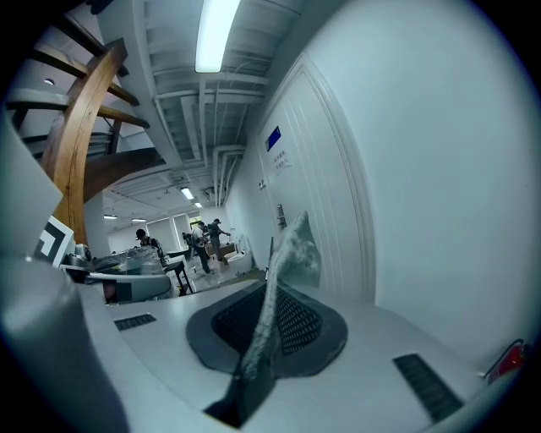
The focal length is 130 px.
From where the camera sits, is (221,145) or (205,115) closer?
(205,115)

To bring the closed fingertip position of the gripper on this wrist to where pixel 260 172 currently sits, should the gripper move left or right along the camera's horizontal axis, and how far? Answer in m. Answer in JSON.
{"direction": "left", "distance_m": 0.134}

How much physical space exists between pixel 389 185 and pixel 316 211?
19.88 inches

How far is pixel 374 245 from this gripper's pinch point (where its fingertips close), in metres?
0.692

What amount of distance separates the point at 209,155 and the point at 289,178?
195.9cm

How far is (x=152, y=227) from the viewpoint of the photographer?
4573mm

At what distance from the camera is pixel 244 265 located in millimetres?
3182

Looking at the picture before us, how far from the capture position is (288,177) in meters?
1.079

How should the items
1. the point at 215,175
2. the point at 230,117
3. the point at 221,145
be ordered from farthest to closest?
the point at 215,175, the point at 221,145, the point at 230,117

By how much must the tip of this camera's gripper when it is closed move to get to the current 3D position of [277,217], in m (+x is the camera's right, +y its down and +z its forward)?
(0.070, -0.049, 1.225)

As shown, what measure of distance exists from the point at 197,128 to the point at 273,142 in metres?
1.178

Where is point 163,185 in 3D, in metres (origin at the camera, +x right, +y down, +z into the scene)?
(-2.784, -0.820, 2.665)

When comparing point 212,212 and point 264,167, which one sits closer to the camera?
point 264,167

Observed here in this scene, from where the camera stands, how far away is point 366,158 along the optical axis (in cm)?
49.2

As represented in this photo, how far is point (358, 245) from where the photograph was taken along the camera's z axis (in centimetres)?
64.4

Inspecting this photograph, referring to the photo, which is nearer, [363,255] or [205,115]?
[363,255]

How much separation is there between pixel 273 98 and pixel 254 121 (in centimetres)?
57.5

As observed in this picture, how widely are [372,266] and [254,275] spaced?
8.417ft

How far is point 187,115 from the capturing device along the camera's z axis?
990 millimetres

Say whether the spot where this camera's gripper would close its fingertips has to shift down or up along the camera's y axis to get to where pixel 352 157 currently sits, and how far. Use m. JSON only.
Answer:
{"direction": "up", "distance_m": 0.357}

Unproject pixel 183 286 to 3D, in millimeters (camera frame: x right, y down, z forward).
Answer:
(-1657, 1288, 1936)

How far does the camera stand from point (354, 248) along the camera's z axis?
0.671 m

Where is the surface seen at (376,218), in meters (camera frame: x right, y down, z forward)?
(0.507, 0.006, 0.517)

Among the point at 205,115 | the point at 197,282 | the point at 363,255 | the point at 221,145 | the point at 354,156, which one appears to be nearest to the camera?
the point at 354,156

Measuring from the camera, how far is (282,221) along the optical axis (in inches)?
52.00

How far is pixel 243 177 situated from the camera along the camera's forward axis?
2.345 m

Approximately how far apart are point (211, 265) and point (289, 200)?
437.7 cm
